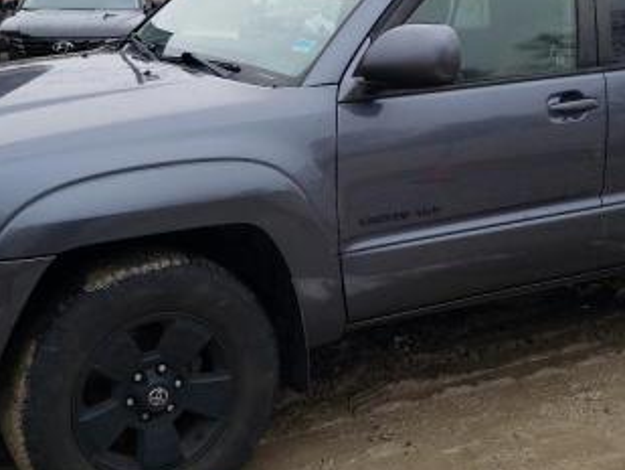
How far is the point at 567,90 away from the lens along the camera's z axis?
3.69 m

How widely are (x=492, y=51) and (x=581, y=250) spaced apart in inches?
32.8

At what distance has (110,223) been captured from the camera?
287cm

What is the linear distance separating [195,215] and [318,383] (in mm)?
1428

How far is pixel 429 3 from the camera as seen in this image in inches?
138

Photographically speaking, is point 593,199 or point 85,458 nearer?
point 85,458

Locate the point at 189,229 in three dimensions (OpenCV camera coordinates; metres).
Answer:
(-0.37, -0.02, 3.07)

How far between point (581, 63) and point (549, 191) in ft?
1.67

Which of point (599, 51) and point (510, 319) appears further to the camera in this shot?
point (510, 319)

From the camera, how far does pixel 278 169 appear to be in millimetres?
3118

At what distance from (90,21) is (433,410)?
8309 millimetres

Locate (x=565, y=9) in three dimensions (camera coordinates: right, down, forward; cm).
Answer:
(95, -85, 380)

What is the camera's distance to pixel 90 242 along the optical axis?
2.84 m

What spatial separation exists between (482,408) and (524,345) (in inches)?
27.6

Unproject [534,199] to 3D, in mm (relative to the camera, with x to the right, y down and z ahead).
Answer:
(805, -129, 3670)

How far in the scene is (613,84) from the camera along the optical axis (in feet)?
12.5

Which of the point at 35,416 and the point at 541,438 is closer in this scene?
the point at 35,416

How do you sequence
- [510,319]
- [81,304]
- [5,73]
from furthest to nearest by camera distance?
[510,319], [5,73], [81,304]

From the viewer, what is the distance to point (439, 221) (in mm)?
3463

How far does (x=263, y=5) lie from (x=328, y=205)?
100 cm

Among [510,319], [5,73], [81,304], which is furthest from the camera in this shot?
[510,319]

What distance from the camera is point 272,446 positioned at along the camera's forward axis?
3.68 meters

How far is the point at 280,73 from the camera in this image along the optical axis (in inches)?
132
